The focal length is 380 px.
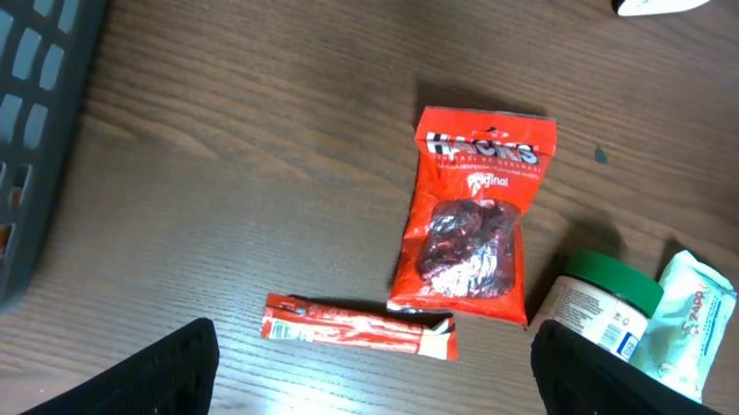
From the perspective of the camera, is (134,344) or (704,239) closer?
(134,344)

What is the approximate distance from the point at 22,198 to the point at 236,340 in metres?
0.165

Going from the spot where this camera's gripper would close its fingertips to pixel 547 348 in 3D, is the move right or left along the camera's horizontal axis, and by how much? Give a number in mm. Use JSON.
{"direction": "right", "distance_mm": 42}

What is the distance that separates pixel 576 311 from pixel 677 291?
0.379 ft

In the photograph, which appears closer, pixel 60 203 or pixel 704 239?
pixel 60 203

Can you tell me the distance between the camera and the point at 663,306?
1.019 ft

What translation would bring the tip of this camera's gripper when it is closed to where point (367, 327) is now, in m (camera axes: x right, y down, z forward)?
(-0.003, 0.059, 0.194)

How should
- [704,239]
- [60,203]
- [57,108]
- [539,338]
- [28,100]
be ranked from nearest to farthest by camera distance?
[539,338] → [28,100] → [57,108] → [60,203] → [704,239]

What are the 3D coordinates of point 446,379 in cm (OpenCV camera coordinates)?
(6.1, 14.3, 31.1)

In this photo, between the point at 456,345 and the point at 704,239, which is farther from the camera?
the point at 704,239

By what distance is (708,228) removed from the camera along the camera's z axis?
341 millimetres

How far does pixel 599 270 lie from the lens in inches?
10.69

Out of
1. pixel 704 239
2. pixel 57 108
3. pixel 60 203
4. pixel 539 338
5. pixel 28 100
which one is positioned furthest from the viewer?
pixel 704 239

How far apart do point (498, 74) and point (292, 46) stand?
0.168 m

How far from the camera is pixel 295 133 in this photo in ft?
0.950

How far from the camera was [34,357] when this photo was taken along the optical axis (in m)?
0.268

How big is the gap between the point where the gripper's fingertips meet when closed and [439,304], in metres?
0.199

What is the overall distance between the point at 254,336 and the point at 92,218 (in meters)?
0.146

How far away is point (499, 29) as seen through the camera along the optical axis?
310mm

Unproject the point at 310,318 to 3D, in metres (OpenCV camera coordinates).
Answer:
(-0.048, 0.085, 0.286)

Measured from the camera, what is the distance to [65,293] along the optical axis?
10.61 inches

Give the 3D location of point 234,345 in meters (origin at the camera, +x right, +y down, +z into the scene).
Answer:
(-0.106, 0.106, 0.287)

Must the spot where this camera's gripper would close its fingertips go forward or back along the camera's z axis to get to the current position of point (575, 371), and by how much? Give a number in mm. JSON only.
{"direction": "back", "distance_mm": 19}

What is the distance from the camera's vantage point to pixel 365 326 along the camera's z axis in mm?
290

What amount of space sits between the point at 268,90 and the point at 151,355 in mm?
246

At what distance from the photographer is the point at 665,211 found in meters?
0.335

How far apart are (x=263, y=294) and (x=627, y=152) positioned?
1.091ft
